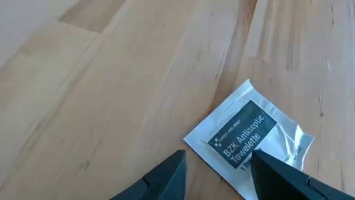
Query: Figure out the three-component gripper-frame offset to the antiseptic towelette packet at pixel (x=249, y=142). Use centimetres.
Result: Move the gripper 1.4 centimeters to the right, 0.7 centimeters up and 0.4 centimeters forward.
